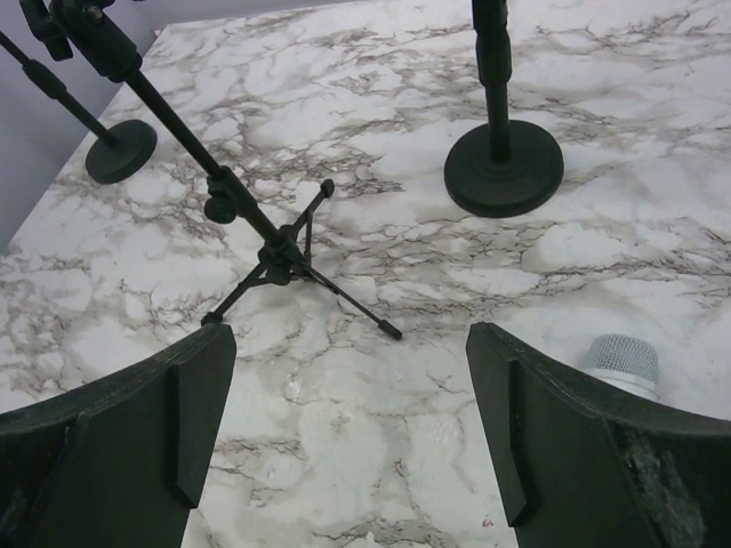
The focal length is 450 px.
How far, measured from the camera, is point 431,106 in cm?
50.2

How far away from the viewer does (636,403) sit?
0.08 metres

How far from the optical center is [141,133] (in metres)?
0.62

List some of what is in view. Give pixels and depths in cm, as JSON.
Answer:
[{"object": "silver-headed microphone", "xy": [623, 363], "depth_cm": 28.0}, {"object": "tripod", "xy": [280, 257], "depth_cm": 38.0}]

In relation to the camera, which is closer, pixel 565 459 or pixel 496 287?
pixel 565 459

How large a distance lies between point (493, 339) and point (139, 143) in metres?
0.63

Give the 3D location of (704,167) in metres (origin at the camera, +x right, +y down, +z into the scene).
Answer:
(0.284, -0.092, 0.375)

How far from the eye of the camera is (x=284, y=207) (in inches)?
19.48

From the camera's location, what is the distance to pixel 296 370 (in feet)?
1.30

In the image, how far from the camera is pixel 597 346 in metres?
0.30

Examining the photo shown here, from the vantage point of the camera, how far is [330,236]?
456mm

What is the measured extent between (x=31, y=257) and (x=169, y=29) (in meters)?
0.47

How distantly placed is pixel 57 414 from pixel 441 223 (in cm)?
37.7

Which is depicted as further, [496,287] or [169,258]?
[169,258]

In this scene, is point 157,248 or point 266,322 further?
point 157,248

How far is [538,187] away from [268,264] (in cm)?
24.5

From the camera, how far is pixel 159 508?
0.320 feet

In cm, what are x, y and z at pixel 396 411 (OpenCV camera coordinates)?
(2.2, 10.7, 35.4)
